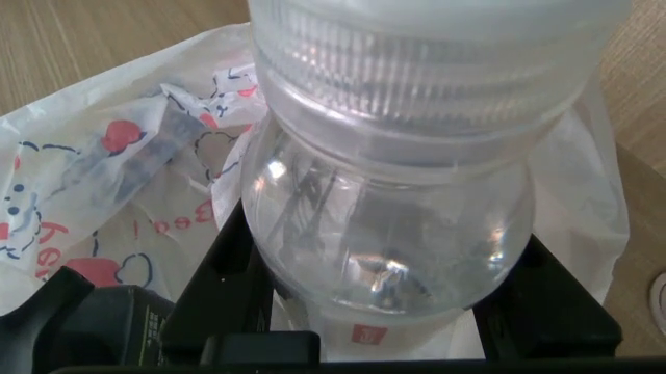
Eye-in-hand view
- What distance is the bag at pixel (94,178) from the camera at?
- Around 21.7 centimetres.
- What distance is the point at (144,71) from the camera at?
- Around 19.8 centimetres.
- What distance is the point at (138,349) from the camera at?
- Around 11.5 centimetres.
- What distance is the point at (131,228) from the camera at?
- Around 23.1 centimetres.
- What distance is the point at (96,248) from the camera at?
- Around 22.3 centimetres.
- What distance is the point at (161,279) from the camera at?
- Around 21.7 centimetres.
